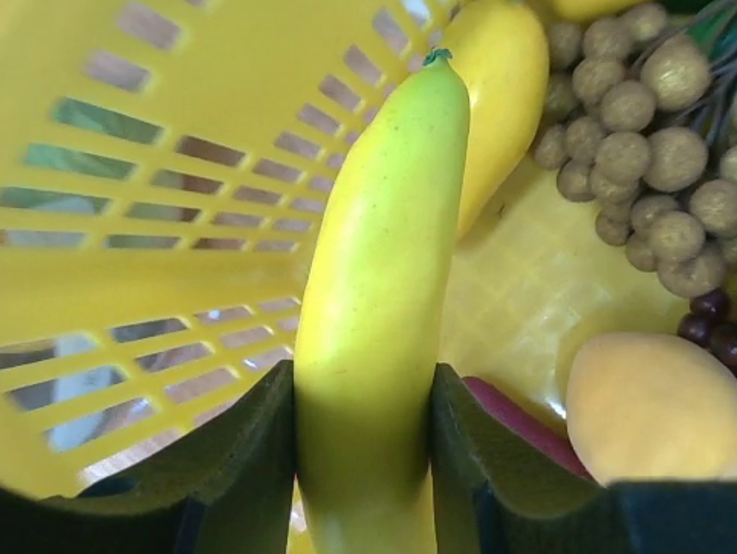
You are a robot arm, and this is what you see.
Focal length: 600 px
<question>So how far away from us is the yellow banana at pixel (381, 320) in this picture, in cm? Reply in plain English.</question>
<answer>Seen from the camera, the yellow banana at pixel (381, 320) lies at a depth of 11.6 centimeters.</answer>
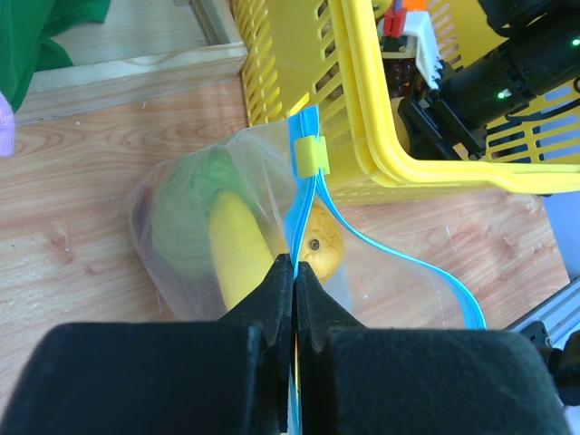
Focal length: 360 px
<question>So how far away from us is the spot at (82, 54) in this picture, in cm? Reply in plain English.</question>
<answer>Seen from the camera, the spot at (82, 54) lies at a depth of 33.8 centimeters.</answer>
